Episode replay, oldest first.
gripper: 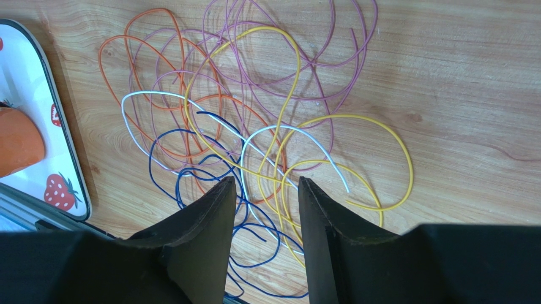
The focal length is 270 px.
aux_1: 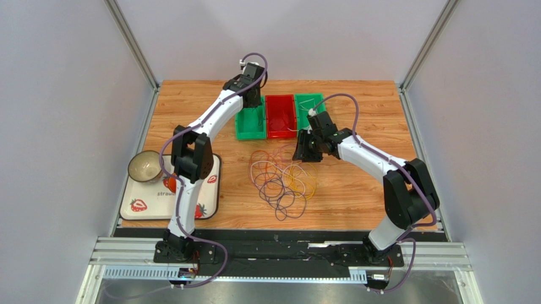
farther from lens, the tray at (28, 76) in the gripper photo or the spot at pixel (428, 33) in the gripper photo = tray at (28, 76) in the gripper photo
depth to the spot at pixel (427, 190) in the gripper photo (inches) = 7.4
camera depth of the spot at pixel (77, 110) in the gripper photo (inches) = 12.8
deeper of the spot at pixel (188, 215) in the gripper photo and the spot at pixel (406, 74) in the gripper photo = spot at pixel (406, 74) in the gripper photo
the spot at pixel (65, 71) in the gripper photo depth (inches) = 12.0
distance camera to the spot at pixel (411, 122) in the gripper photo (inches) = 6.9
